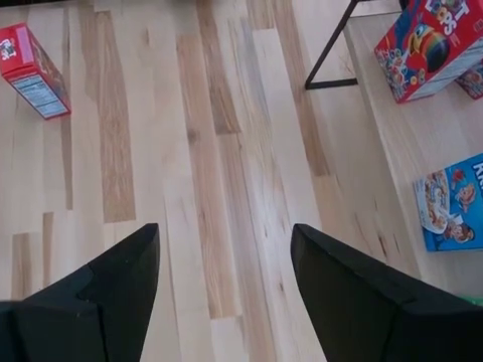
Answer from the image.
the red box at pixel (30, 73) L-R distance from jaws	Left: 22 cm
the red box at pixel (30, 73) up/down offset (gripper frame)	Up: 4 cm
the blue cereal box at pixel (465, 192) sideways correction	Right: 21 cm
